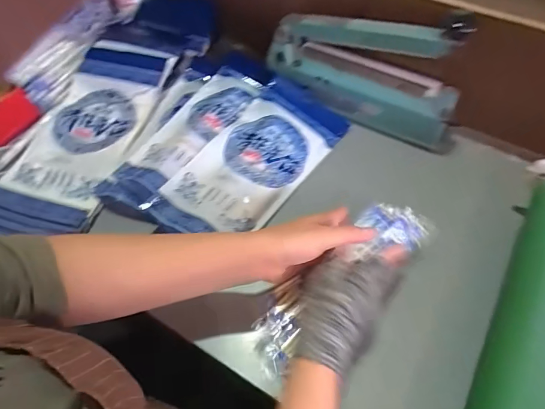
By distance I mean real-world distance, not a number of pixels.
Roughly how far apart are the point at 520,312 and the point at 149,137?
541 mm

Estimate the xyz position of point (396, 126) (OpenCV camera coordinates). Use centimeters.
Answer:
(19.5, -12.3, 60.4)

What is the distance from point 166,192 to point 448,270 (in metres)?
0.373

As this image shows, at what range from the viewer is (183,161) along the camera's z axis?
20.90 inches

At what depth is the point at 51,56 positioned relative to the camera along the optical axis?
0.618 meters

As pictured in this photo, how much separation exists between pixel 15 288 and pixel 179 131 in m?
0.314

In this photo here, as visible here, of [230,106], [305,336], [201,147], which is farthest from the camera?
[230,106]

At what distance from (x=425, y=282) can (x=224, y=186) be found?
0.946ft

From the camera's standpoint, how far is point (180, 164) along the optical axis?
20.81 inches

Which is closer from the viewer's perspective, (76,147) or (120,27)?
(76,147)

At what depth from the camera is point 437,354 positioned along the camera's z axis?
19.05 inches

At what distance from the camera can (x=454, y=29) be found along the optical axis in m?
0.492

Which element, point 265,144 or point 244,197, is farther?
point 265,144

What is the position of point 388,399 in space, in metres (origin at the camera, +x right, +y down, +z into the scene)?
(0.148, 0.247, 0.488)

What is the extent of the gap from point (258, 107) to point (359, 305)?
0.368 metres

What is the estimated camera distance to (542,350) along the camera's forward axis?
1.467ft

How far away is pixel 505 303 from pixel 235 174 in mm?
374

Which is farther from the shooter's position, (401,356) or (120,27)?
(120,27)

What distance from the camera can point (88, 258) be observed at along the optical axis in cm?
35.6

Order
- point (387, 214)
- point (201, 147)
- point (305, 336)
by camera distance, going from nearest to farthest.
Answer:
point (305, 336) → point (387, 214) → point (201, 147)

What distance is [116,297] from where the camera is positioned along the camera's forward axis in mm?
369

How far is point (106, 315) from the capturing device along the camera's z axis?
383 millimetres

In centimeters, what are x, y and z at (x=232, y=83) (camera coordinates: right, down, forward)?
(-6.8, -20.2, 64.4)
